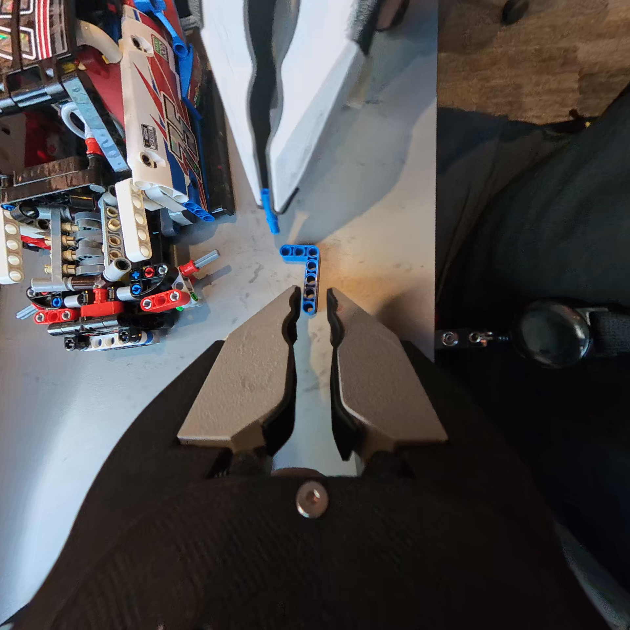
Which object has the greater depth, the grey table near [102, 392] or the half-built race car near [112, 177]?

The grey table.

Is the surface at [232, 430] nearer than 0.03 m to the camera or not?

No.

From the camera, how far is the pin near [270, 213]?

0.131 m.

